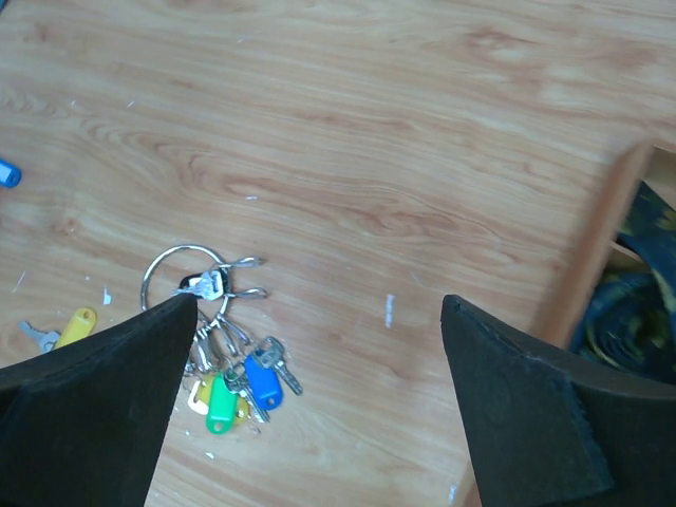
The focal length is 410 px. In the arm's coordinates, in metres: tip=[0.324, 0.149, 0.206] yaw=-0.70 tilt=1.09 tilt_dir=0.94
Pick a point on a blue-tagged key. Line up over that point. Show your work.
Blue-tagged key: at (262, 383)
Spot straight below the gripper: (355, 324)
Gap right in the picture ≈ -0.076 m
Gap up in the picture ≈ -0.047 m
Picture right, in the arm's axes = (cos(yaw), sin(yaw)) = (cos(-0.70), sin(-0.70)) = (0.765, -0.644)
Picture up, in the arm's axes = (-sin(yaw), cos(yaw)) = (0.644, 0.765)
Move = gap right * picture right + gap up * picture up = -0.076 * (0.765, -0.644) + (-0.047) * (0.644, 0.765) = (-0.088, 0.013) m
New position = tip + move = (0.324, 0.149) + (-0.088, 0.013) = (0.236, 0.162) m
Distance to move = sqrt((-0.088)^2 + 0.013^2) = 0.089 m
Lined up already (within 0.02 m)? 0.089 >= 0.02, so no
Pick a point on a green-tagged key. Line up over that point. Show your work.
Green-tagged key: at (219, 404)
Spot straight below the gripper: (355, 324)
Gap right in the picture ≈ -0.110 m
Gap up in the picture ≈ -0.062 m
Picture right, in the arm's axes = (cos(yaw), sin(yaw)) = (cos(-0.70), sin(-0.70)) = (0.765, -0.644)
Picture up, in the arm's axes = (-sin(yaw), cos(yaw)) = (0.644, 0.765)
Move = gap right * picture right + gap up * picture up = -0.110 * (0.765, -0.644) + (-0.062) * (0.644, 0.765) = (-0.124, 0.023) m
New position = tip + move = (0.324, 0.149) + (-0.124, 0.023) = (0.200, 0.172) m
Distance to move = sqrt((-0.124)^2 + 0.023^2) = 0.126 m
Lined up already (within 0.02 m)? 0.126 >= 0.02, so no
